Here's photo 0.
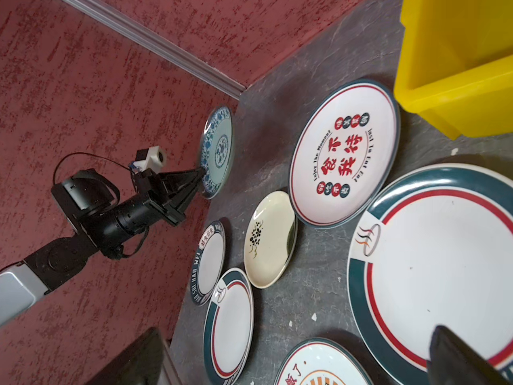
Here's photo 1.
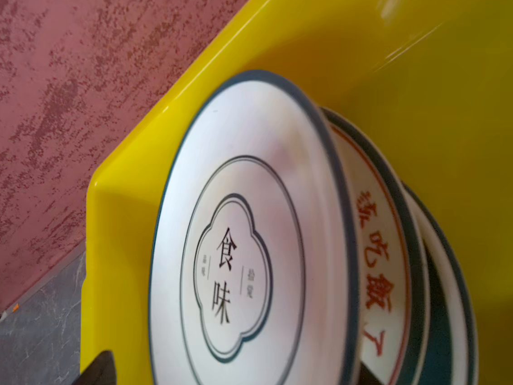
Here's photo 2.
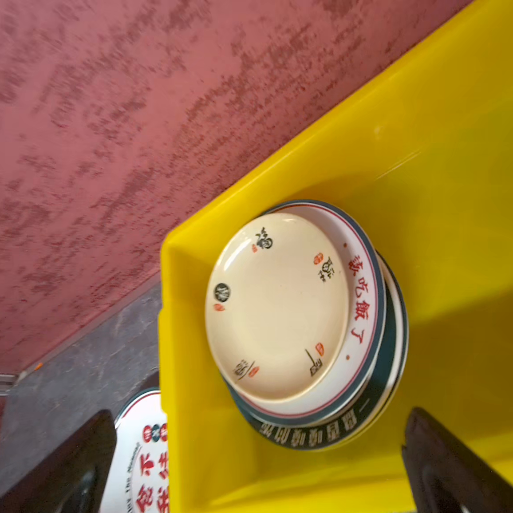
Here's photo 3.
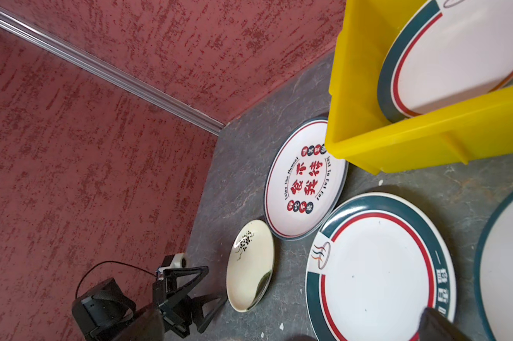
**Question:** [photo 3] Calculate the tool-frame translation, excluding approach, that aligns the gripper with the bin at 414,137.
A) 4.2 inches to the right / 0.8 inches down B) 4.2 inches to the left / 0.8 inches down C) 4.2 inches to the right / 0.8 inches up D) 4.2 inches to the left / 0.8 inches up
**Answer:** C

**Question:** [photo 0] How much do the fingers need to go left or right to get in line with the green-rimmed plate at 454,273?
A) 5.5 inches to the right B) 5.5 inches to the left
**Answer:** A

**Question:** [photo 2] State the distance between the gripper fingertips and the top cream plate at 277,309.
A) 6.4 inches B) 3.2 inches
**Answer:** A

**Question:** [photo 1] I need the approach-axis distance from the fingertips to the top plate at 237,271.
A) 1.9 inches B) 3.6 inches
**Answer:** A

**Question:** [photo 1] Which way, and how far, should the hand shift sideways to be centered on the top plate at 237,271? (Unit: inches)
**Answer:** 0.4 inches to the right

